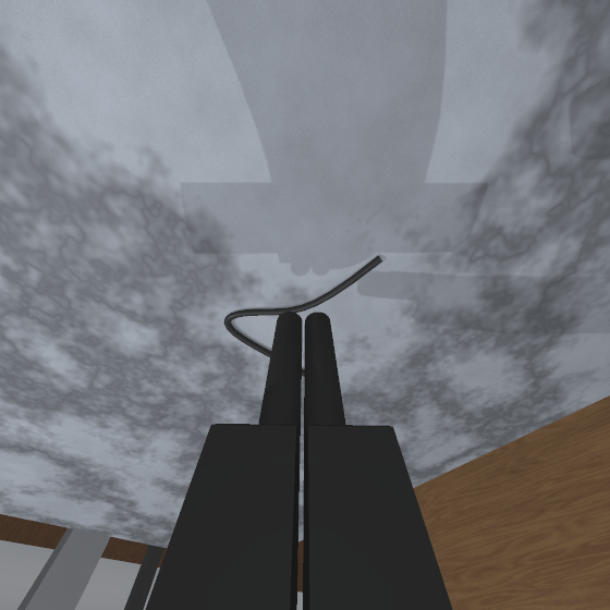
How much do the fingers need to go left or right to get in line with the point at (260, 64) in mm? Left: 20 mm.
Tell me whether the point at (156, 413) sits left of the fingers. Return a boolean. True
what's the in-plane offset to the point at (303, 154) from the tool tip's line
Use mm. Left: 0 mm, up: 71 mm.
